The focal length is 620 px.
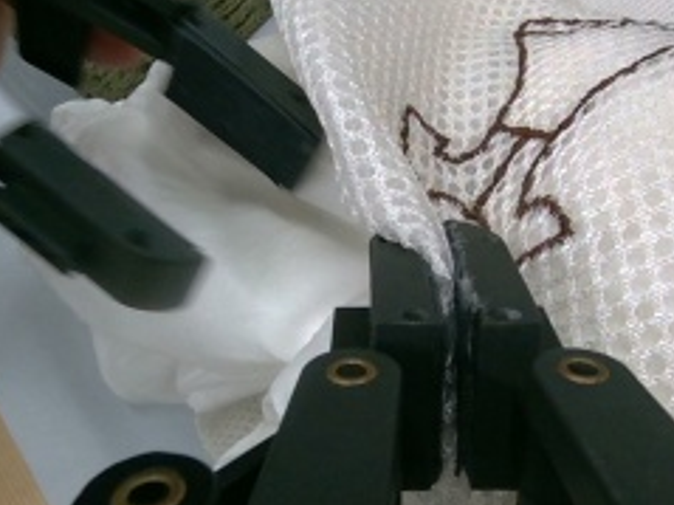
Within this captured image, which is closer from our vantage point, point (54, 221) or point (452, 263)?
point (452, 263)

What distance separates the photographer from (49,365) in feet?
1.00

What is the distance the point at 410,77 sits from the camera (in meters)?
0.16

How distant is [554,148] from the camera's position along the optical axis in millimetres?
135

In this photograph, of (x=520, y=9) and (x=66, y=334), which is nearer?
(x=520, y=9)

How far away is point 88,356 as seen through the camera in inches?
11.71

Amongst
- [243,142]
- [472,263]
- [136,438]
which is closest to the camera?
[472,263]

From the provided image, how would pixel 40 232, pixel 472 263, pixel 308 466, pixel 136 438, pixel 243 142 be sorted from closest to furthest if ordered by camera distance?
pixel 308 466 → pixel 472 263 → pixel 40 232 → pixel 243 142 → pixel 136 438

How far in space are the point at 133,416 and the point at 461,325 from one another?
0.22 meters

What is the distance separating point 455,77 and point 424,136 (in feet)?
0.08

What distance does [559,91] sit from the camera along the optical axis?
0.485 ft

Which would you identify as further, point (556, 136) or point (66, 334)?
point (66, 334)

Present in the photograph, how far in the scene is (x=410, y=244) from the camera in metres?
0.09

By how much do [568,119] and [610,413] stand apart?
0.10 meters

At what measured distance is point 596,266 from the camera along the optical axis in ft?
0.36

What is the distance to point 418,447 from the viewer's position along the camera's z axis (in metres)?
0.08

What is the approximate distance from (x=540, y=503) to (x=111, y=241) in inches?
3.55

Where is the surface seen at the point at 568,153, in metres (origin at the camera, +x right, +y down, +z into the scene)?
(0.051, -0.022, 0.131)

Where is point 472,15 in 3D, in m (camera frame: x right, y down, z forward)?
(0.039, -0.067, 0.170)

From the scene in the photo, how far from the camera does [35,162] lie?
0.408ft

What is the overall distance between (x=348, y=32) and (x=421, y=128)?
0.03 m

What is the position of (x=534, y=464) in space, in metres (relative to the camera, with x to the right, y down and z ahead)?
(0.024, 0.026, 0.072)
